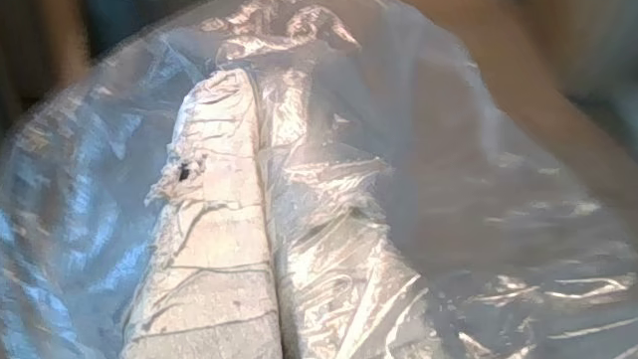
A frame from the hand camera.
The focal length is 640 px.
point 593,168 distance to camera (m) ... 0.996
point 529,2-point 11,105 closer to camera ... point 11,105
point 493,7 vs point 583,31 farther ... point 493,7
